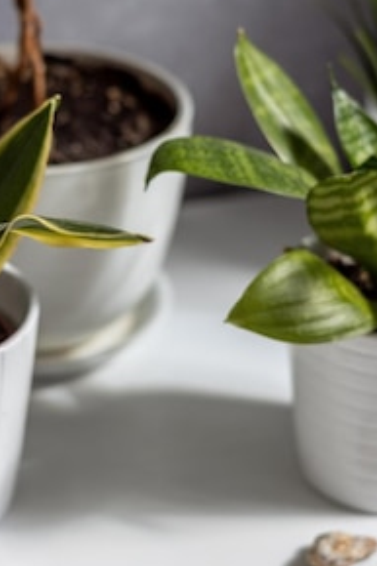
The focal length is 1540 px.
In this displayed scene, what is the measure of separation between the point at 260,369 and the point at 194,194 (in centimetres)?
27

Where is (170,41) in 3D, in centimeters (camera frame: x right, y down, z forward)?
(-1, -19, 120)

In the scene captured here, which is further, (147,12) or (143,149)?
(147,12)

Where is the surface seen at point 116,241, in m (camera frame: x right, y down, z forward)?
(-0.03, -0.02, 0.73)

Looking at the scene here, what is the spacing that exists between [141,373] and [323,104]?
36 cm

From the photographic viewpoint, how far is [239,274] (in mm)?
1145

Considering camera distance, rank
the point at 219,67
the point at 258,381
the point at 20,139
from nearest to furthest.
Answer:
the point at 20,139
the point at 258,381
the point at 219,67

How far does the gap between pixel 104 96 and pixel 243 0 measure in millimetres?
210

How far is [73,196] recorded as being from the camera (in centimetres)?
95

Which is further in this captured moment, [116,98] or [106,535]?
[116,98]

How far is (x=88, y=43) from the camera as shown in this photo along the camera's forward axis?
1.18 metres

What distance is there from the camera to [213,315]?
3.60ft

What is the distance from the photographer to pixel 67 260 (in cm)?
96

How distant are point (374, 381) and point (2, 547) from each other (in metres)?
0.23

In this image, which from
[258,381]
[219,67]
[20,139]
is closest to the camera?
[20,139]

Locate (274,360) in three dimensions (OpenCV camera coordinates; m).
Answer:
(0.06, 0.05, 1.06)

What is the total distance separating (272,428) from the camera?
990mm

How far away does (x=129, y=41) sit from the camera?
119 centimetres

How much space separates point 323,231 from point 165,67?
1.32ft

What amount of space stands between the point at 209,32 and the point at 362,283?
378mm

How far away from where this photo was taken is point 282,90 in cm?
91

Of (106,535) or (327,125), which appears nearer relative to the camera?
(106,535)

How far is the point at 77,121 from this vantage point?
1.02 m
